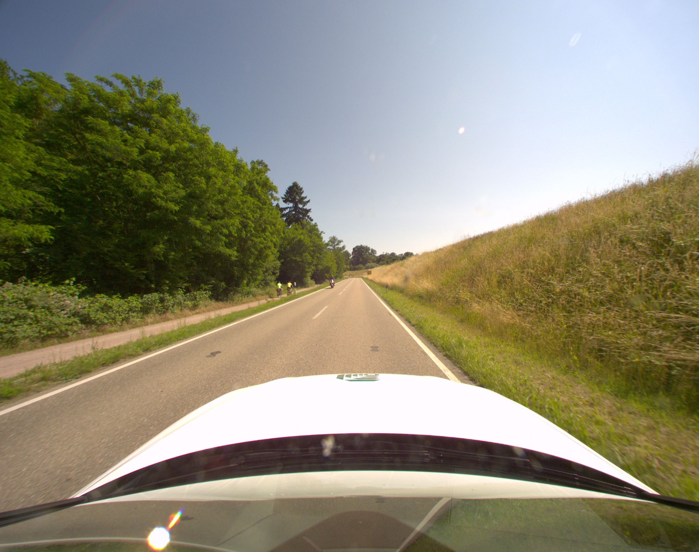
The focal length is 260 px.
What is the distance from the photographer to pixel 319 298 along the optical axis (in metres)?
17.7

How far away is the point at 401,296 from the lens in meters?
17.9

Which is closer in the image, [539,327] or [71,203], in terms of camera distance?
[539,327]

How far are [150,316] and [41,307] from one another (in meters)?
3.91

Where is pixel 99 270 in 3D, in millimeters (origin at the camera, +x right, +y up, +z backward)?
(-12465, 192, -12813)

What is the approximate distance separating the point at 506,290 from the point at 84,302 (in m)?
16.2

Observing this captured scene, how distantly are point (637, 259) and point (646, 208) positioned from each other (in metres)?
2.56

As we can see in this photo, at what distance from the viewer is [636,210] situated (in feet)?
21.7

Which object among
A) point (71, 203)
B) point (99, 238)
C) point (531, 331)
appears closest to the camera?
point (531, 331)

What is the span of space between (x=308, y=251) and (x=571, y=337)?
146 ft

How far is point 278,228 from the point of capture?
23.3 m

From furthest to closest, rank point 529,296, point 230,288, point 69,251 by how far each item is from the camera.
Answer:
point 230,288, point 69,251, point 529,296

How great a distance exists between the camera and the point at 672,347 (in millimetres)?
3142

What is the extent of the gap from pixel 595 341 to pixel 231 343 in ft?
23.5

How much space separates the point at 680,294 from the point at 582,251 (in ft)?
10.6

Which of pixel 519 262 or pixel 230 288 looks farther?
pixel 230 288

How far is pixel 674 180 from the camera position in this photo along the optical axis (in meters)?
7.69

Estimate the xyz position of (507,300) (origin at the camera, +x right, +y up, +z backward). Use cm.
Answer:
(455, -78, -778)

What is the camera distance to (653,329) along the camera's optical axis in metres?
3.42

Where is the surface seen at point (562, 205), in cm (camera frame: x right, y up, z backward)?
(1073, 352, -1352)

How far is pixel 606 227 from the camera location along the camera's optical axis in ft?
24.7

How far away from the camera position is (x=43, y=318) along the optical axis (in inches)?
343

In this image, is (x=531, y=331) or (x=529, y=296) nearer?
(x=531, y=331)
